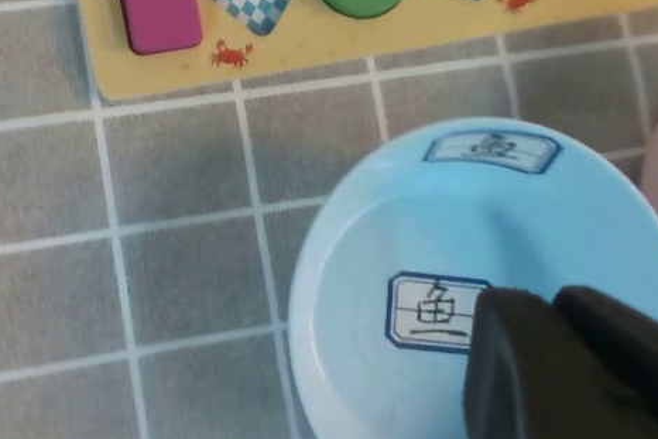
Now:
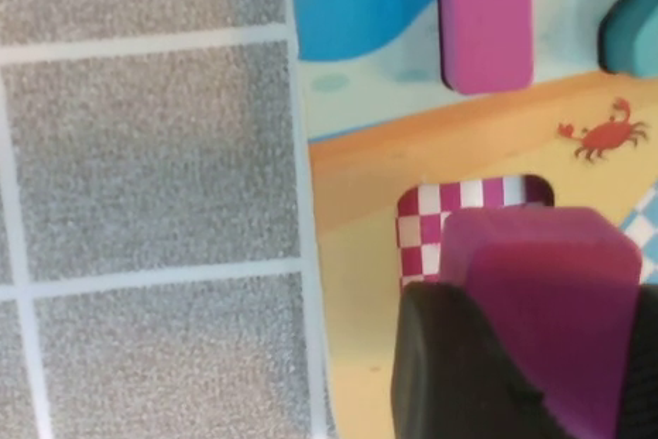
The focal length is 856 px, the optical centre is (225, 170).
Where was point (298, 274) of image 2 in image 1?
[75, 5]
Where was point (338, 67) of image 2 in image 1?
out of view
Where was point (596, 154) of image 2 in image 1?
out of view
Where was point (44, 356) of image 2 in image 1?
out of view
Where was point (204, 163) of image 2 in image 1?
out of view
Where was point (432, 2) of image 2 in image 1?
out of view
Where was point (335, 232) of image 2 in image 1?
out of view
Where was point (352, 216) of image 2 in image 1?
out of view
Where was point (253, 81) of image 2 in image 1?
out of view
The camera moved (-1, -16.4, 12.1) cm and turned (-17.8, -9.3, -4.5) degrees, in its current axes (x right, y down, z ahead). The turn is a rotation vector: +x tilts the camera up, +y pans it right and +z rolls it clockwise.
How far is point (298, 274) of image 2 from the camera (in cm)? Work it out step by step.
Same point in image 1: (75, 5)
Lens distortion: small
Corrected for the turn = (75, 5) rotated by (17.8, 9.3, 4.5) degrees = (233, -301)
Parallax in y = -301 − 274 = -575 px
Pixels from centre = -301 − 170 = -471 px
Depth = (focal length × move down − pixels from centre × move ahead) ÷ parallax = (856 × (-16.4) − (-471) × 12.1) ÷ (-575) = (-14038.4 − (-5699.1)) ÷ (-575) = -8339.3 ÷ (-575) = 14.5 cm
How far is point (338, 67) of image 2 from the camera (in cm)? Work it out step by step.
Same point in image 1: out of view, so can't triangulate
Depth ≈ 13.2 cm
